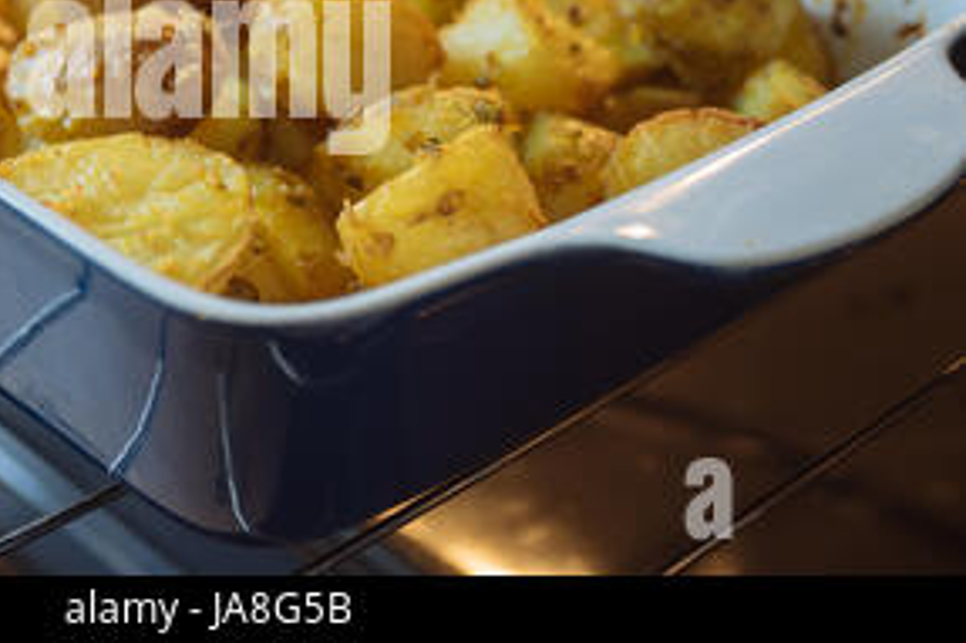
| the golden brown potato at <149, 200> long side (centimetres) | 5.5 |
| viewer distance to the golden brown potato at <149, 200> (centimetres) | 59.8 |
